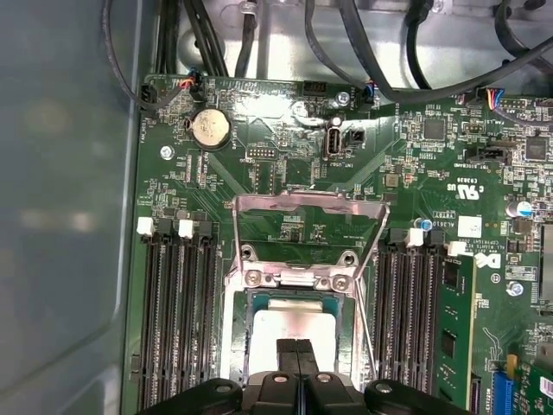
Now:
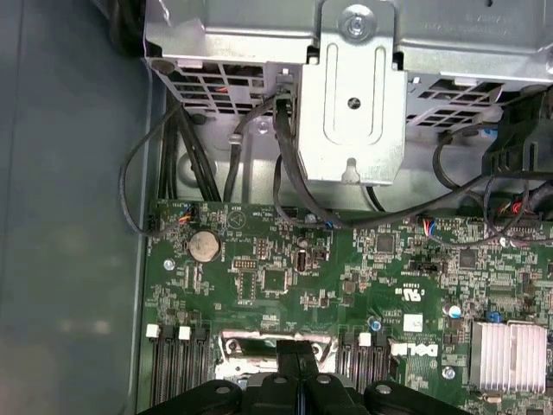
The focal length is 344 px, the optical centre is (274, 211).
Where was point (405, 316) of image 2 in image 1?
[460, 217]
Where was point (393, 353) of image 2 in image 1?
[451, 255]
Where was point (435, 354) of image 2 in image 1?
[497, 265]
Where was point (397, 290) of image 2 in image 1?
[449, 186]
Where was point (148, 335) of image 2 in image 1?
[139, 231]
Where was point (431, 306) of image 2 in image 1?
[492, 206]
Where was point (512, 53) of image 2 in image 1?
out of view
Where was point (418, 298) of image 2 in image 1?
[476, 196]
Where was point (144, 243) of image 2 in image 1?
[137, 128]
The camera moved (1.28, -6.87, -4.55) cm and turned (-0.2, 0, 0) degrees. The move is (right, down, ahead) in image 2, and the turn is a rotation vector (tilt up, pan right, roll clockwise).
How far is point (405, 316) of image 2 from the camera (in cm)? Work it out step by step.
In image 1: (460, 217)
Lens distortion: small
Corrected for the turn = (460, 217) rotated by (0.2, 0, 0) degrees = (460, 216)
Disparity in y = 216 - 316 = -100 px
Pixels from centre = 216 - 211 = 5 px
Depth = (focal length * move down - pixels from centre * move ahead) / disparity = (344 * (-6.87) - 5 * (-4.55)) / (-100) = (-2363.28 - (-22.75)) / (-100) = -2340.53 / (-100) = 23.4 cm
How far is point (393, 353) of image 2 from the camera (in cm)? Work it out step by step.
In image 1: (451, 255)
Lens distortion: small
Corrected for the turn = (451, 255) rotated by (0.2, 0, 0) degrees = (451, 254)
Disparity in y = 254 - 353 = -99 px
Pixels from centre = 254 - 211 = 43 px
Depth = (focal length * move down - pixels from centre * move ahead) / disparity = (344 * (-6.87) - 43 * (-4.55)) / (-99) = (-2363.28 - (-195.65)) / (-99) = -2167.63 / (-99) = 21.9 cm
